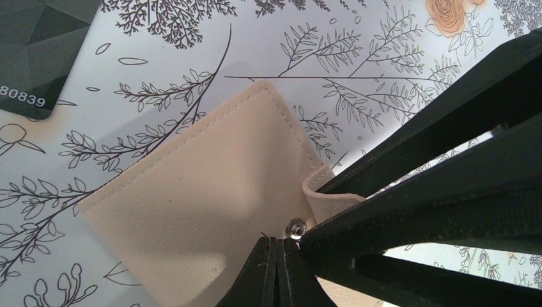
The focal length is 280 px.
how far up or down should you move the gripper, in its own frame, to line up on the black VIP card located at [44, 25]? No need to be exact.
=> For the arm to point straight at the black VIP card located at [44, 25], its up/down shift in the end effector's frame is 0.07 m up.
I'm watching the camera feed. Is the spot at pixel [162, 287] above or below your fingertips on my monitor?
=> In the picture, the spot at pixel [162, 287] is below the fingertips.
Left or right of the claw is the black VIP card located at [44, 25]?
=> Horizontally, the black VIP card located at [44, 25] is offset from the gripper to the left.
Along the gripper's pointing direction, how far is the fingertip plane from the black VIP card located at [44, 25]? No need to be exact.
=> The along-axis distance from the fingertips to the black VIP card located at [44, 25] works out to 0.02 m.
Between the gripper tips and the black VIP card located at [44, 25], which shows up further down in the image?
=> The gripper tips are further down in the image.
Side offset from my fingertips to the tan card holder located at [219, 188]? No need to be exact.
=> Relative to the jaws, the side-to-side position of the tan card holder located at [219, 188] is 0.02 m left.
